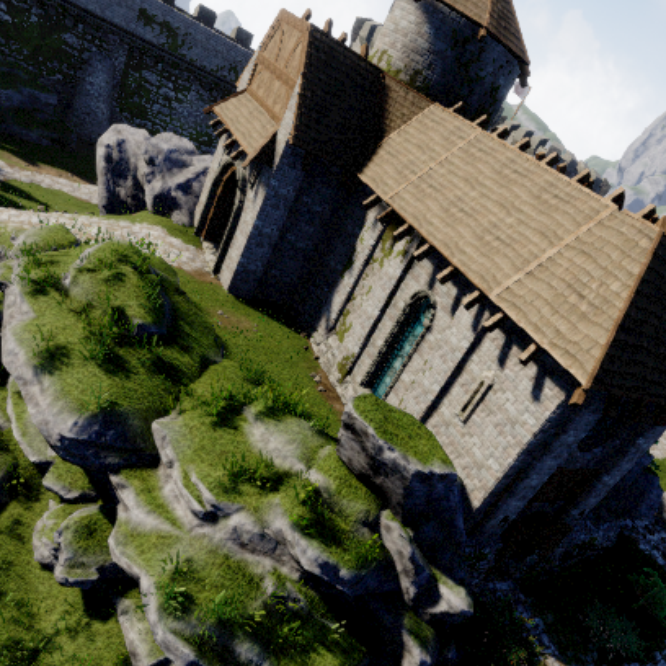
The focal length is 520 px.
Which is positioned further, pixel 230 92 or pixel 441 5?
pixel 230 92

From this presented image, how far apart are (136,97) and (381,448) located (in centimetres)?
4016

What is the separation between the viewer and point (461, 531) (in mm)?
11819

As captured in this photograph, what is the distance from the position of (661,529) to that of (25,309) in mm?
23625

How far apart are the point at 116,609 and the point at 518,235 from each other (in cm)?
1307

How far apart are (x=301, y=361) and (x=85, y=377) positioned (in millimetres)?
7379

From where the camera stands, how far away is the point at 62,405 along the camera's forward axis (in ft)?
39.5

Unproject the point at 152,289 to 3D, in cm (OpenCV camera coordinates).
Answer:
(-481, -108, 1526)

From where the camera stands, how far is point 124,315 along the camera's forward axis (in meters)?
14.3

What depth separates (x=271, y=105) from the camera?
778 inches

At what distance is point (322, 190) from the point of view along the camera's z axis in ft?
64.2

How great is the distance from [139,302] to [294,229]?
7316mm

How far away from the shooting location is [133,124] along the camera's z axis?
43386mm

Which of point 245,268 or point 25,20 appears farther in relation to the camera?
point 25,20

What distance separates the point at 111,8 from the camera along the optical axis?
3886 cm

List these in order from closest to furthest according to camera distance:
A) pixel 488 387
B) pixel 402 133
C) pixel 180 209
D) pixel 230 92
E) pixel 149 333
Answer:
pixel 488 387
pixel 149 333
pixel 402 133
pixel 180 209
pixel 230 92

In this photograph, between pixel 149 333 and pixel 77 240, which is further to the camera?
pixel 77 240

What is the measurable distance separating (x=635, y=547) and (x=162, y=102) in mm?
42904

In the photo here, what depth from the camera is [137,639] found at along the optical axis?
11.2 metres

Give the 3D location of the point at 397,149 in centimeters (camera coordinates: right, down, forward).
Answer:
(235, -621, 1860)

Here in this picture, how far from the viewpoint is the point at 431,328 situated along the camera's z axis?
14994 mm

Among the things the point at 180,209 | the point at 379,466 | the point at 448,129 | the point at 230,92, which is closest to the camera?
the point at 379,466

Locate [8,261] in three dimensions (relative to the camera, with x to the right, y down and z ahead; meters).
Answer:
(-9.74, -2.02, 17.75)
